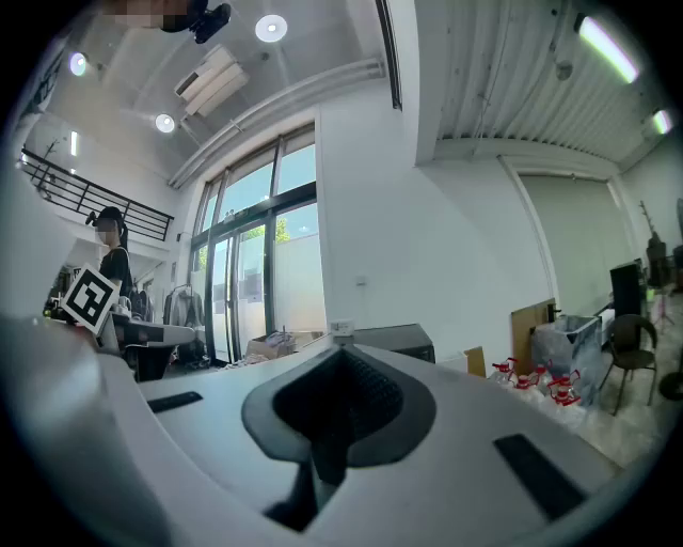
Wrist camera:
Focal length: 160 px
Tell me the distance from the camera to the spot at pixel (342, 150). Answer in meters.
1.80
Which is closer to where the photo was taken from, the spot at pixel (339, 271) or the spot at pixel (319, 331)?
spot at pixel (339, 271)
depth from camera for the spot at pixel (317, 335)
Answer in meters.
1.85
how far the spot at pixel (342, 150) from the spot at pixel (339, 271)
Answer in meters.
1.60
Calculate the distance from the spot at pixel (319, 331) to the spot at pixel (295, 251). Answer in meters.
1.12
